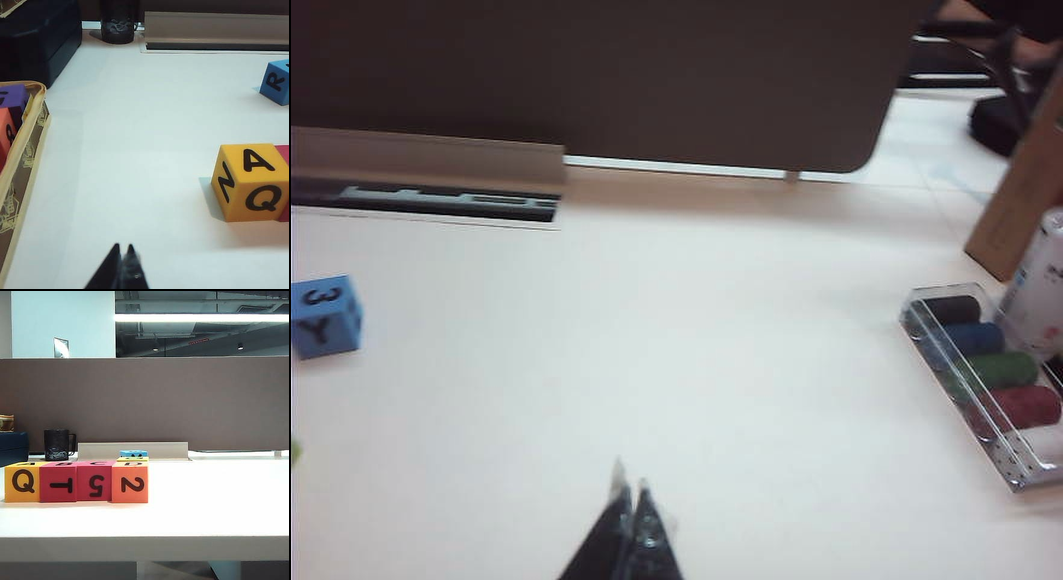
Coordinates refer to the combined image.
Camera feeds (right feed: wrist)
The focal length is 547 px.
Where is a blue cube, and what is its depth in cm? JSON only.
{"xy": [326, 318], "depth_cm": 48.2}
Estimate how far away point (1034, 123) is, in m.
0.59
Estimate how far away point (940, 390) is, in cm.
52.4
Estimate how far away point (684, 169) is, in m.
0.81
